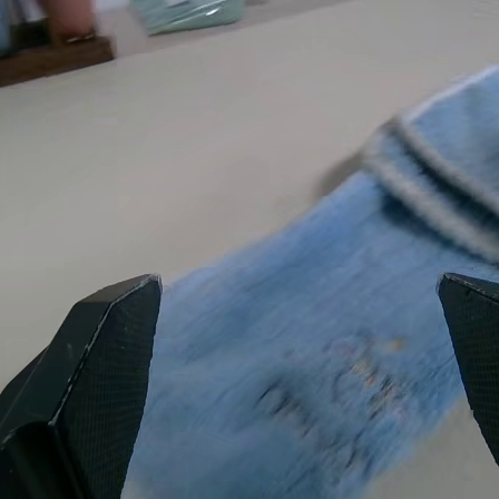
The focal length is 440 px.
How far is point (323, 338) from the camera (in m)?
0.16
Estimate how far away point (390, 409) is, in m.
0.14
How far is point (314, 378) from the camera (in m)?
0.15
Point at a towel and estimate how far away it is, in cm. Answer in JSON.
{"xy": [305, 367], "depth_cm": 15.1}
